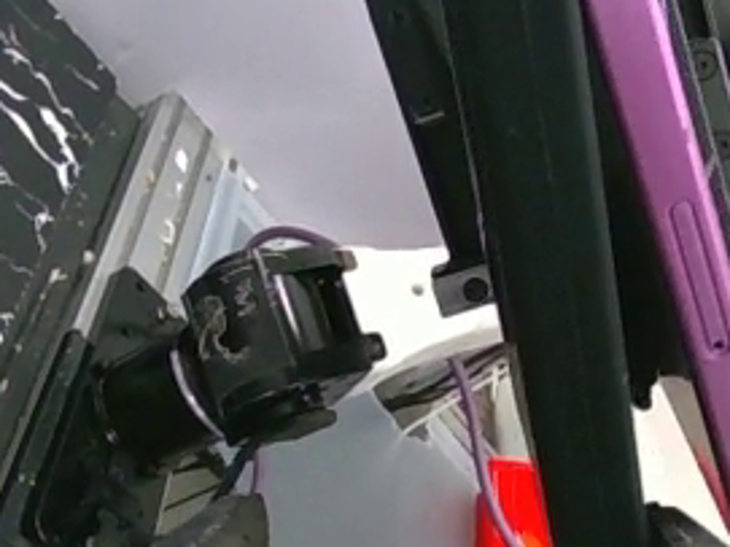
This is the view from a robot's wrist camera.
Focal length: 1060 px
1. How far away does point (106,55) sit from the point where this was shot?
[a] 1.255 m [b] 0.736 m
[b]
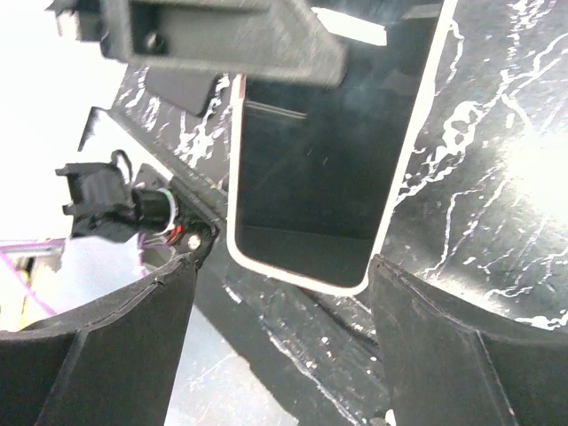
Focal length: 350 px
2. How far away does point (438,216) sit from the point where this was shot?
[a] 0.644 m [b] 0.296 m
[b]
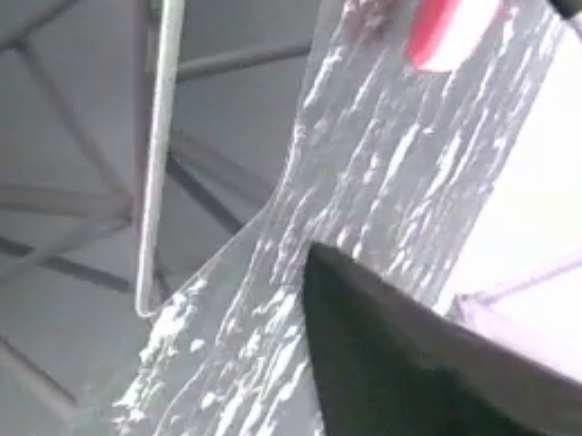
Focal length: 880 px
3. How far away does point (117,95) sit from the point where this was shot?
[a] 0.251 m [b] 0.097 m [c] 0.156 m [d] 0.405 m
[c]
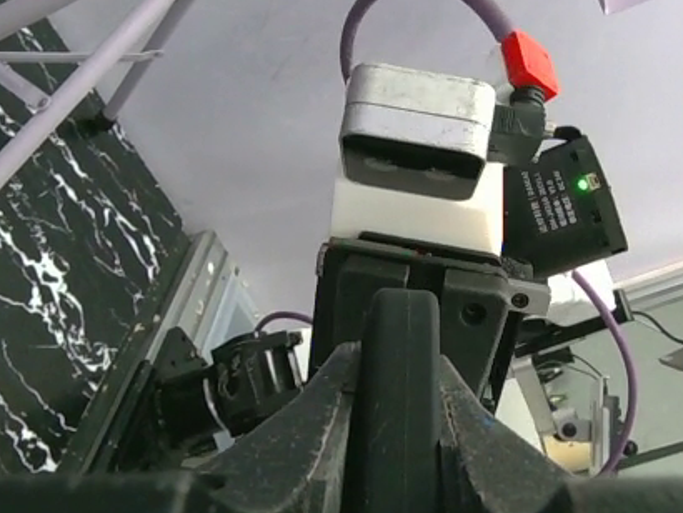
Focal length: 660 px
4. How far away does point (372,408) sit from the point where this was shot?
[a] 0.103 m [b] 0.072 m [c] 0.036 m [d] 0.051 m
[a]
